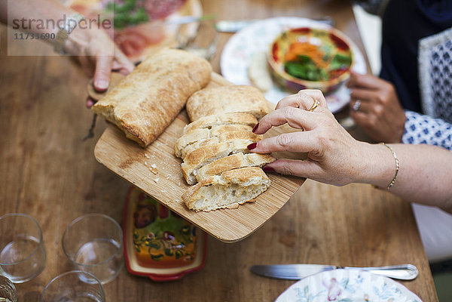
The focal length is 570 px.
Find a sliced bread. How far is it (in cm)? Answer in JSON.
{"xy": [227, 189], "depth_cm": 66.3}
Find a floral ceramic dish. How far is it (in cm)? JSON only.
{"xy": [262, 42], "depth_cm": 100.6}
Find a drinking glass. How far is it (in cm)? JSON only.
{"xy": [95, 245], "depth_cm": 76.5}
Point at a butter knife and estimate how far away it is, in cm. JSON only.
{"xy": [315, 269], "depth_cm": 74.3}
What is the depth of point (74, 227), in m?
0.759
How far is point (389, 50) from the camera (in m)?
0.973
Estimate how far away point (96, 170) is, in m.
0.837
